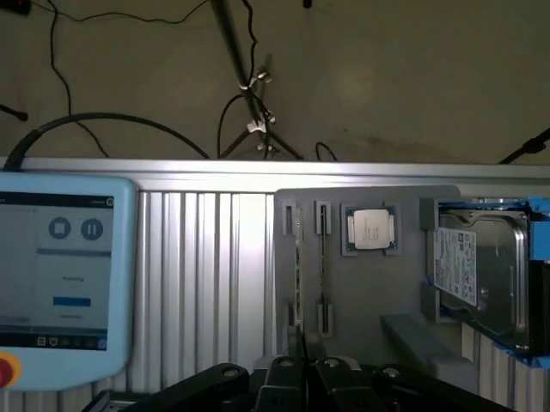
### For the teach pendant located at (59, 284) and the hard drive located at (480, 275), how much farther from the camera is the first? I need it in centimeters.
~8.7 cm

### dist the grey parts holder located at (370, 300) to the hard drive located at (480, 275)? I need it in centimeters.
~13.0 cm

### Does the surface at (287, 114) lie farther from the camera than the grey parts holder located at (370, 300)? Write 1 for yes and 0 for no.
1

### Estimate the distance from the camera to the loose processor located at (372, 228). I need it in centimeters.
~36.2 cm

### What's the depth to the slatted table located at (206, 275)? I need it in centimeters.
~38.7 cm

### which one is more distant the surface at (485, 114) or the surface at (213, 294)
the surface at (485, 114)

